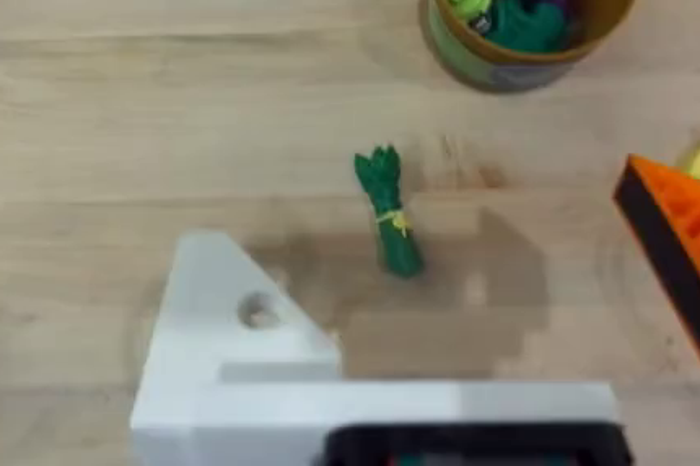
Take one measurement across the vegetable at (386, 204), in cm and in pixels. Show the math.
Actual size ~ 10.4 cm
Edge pixels: (373, 148), (405, 277)
Size in pixels = sqrt((405 - 373)**2 + (277 - 148)**2) = 133 px
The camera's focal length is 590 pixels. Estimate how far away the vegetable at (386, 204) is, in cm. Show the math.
Depth = focal length * actual size / size in pixels = 590 * 10.4 / 133 = 46.1 cm
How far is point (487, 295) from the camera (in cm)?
44.3
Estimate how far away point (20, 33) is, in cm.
50.3
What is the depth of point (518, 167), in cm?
46.7
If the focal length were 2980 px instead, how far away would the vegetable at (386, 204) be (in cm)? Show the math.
Depth = focal length * actual size / size in pixels = 2980 * 10.4 / 133 = 233.0 cm
